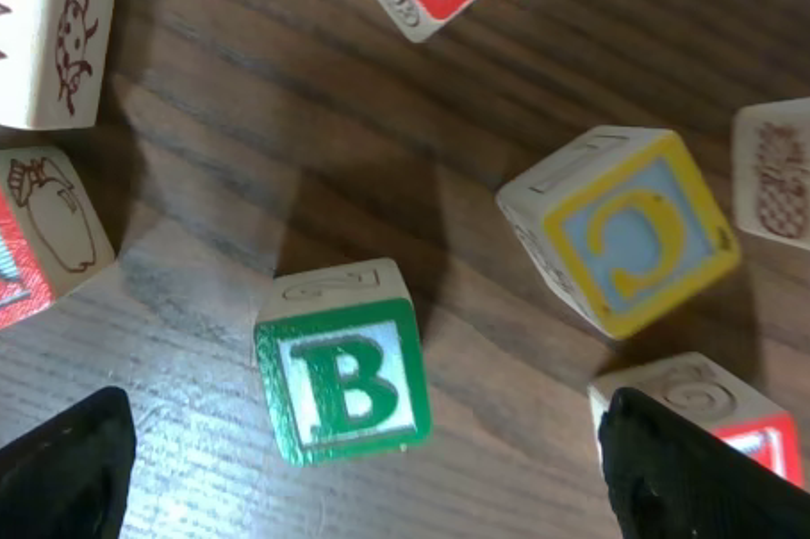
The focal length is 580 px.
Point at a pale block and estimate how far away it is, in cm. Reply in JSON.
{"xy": [611, 209], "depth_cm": 10.5}
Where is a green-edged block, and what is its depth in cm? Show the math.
Location: (341, 354)
Opposite edges: (266, 396), (422, 370)
Size in pixels = sqrt((422 - 266)^2 + (396 - 370)^2) = 158 px
Actual size ≈ 2.9 cm
Distance = focal length * actual size / size in pixels = 580 * 2.9 / 158 = 10.6 cm
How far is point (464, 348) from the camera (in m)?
0.14
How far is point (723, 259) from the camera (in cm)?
10.8
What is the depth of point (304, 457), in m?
0.11
